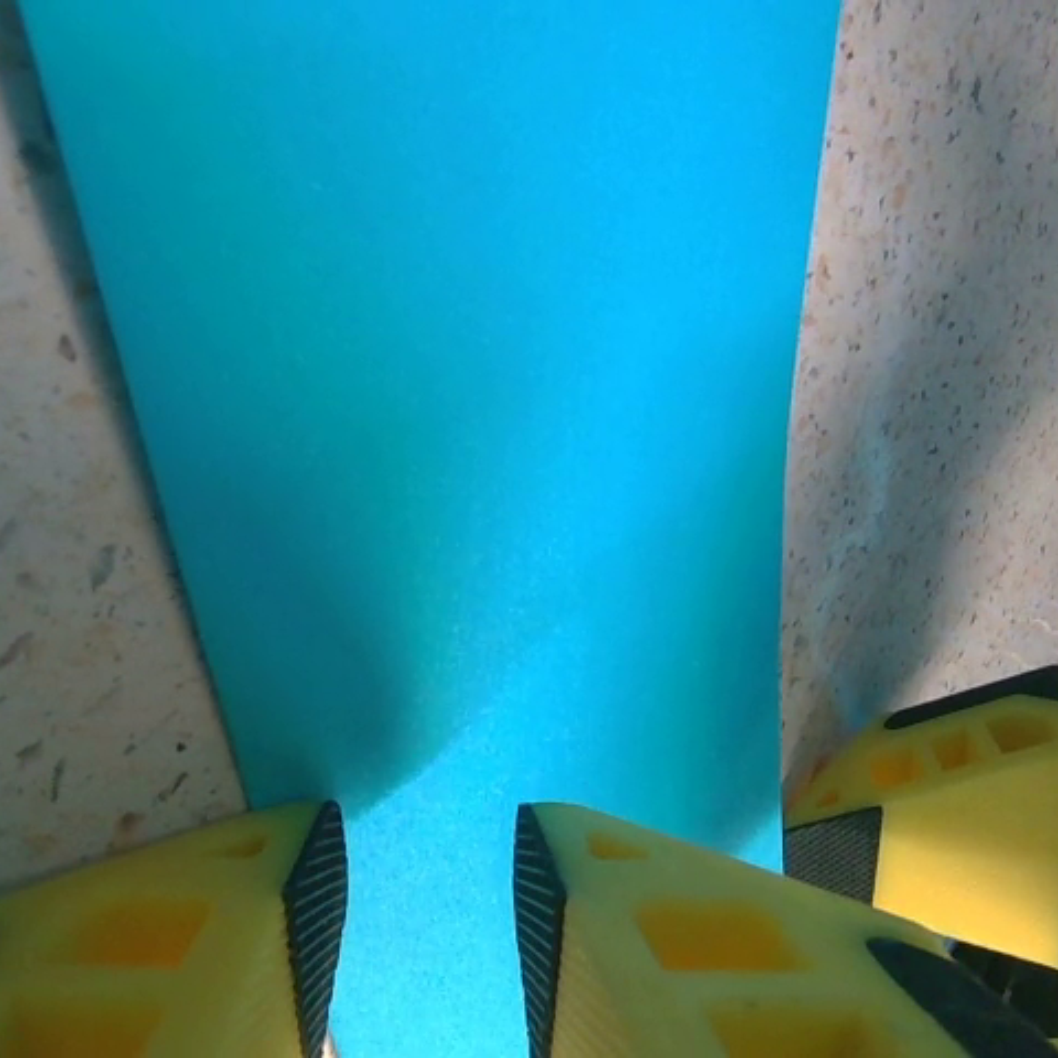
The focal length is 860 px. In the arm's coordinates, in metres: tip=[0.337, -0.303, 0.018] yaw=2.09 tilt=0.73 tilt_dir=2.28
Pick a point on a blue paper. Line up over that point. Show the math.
Blue paper: pixel (448, 265)
Where the gripper would land: (383, 811)
Gap right in the picture ≈ 0.008 m
Gap up in the picture ≈ 0.060 m
Picture right, in the arm's axes = (cos(yaw), sin(yaw)) = (cos(2.09), sin(2.09)) = (-0.496, 0.868)
Picture up, in the arm's axes = (-sin(yaw), cos(yaw)) = (-0.868, -0.496)
Move = gap right · picture right + gap up · picture up = 0.008 · (-0.496, 0.868) + 0.060 · (-0.868, -0.496) = (-0.056, -0.023) m
Goal = tip + move = (0.337, -0.303) + (-0.056, -0.023) = (0.281, -0.326) m
Distance to move = √((-0.056)² + (-0.023)²) = 0.061 m
Already lined up (within 0.02 m)? 0.061 ≥ 0.02, so no
